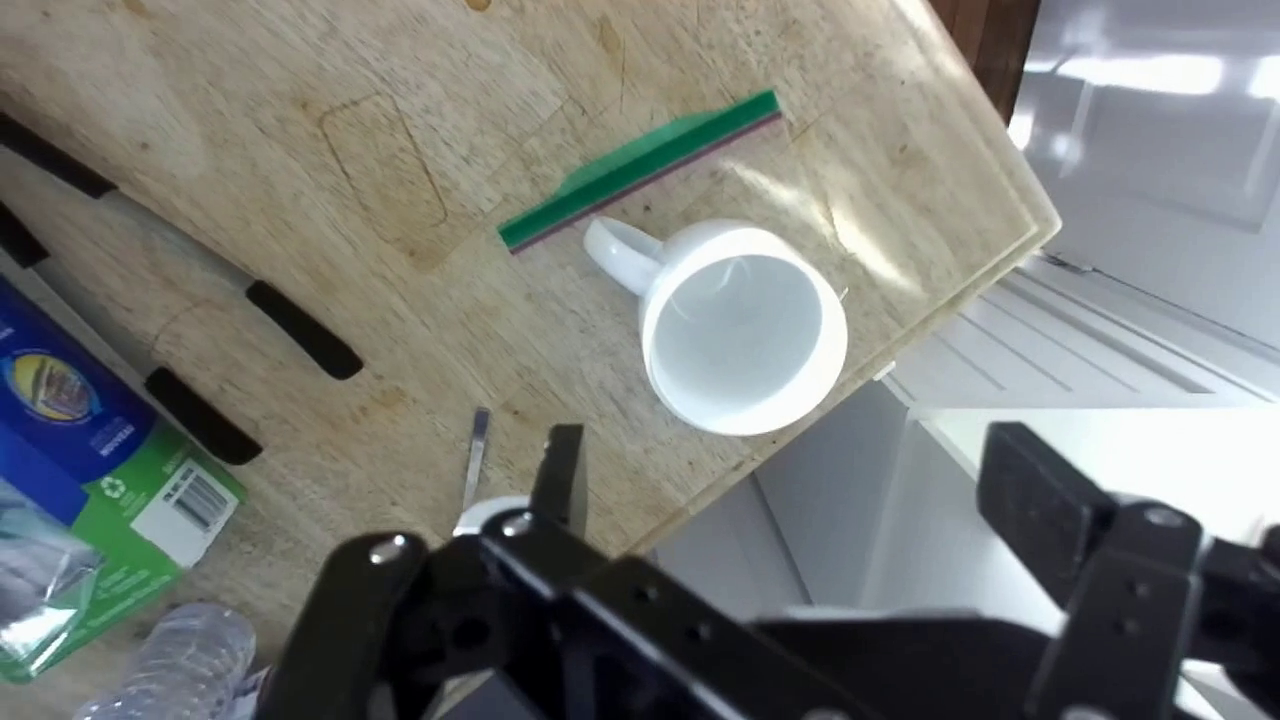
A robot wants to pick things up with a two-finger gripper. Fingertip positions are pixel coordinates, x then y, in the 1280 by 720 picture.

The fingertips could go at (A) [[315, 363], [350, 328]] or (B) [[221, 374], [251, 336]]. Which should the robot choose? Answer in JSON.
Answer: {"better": "A", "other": "misses"}

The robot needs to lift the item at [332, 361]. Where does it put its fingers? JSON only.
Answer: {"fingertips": [[307, 369], [329, 299]]}

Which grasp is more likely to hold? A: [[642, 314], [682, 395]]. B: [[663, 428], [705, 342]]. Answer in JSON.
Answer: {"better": "B", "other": "too_narrow"}

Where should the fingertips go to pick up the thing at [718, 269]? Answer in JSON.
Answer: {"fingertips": [[620, 323], [802, 232]]}

